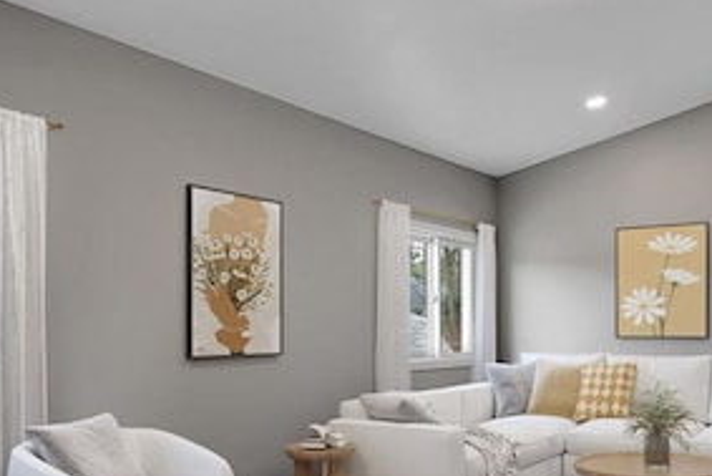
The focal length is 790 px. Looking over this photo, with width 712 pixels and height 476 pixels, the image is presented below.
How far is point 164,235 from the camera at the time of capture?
14.7 feet

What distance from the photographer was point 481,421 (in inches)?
229

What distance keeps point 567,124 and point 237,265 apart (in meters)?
2.97

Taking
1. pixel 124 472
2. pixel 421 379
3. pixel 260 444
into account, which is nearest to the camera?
pixel 124 472

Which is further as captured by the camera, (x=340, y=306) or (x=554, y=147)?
(x=554, y=147)

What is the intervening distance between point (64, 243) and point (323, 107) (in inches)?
79.9

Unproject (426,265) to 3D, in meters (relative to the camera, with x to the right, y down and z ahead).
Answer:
(0.61, 0.24, 6.60)

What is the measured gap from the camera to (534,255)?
708 cm

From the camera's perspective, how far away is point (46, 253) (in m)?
3.88

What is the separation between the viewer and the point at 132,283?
169 inches

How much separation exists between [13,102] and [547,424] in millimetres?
3904

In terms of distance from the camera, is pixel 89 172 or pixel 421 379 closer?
pixel 89 172

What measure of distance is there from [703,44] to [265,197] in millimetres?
2954

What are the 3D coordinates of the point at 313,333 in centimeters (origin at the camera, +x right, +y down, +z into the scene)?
(-26, 65, 531)

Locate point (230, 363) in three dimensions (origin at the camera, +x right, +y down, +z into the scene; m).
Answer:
(-0.72, 0.76, 4.74)

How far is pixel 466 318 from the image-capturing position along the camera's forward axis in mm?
6945

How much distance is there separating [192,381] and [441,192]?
2.93m

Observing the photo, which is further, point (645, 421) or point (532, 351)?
point (532, 351)

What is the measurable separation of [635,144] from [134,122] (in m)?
4.08

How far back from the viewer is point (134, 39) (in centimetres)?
431

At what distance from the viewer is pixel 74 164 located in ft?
13.3

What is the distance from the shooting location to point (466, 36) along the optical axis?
15.0ft

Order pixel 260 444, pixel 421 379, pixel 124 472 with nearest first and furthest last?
pixel 124 472
pixel 260 444
pixel 421 379
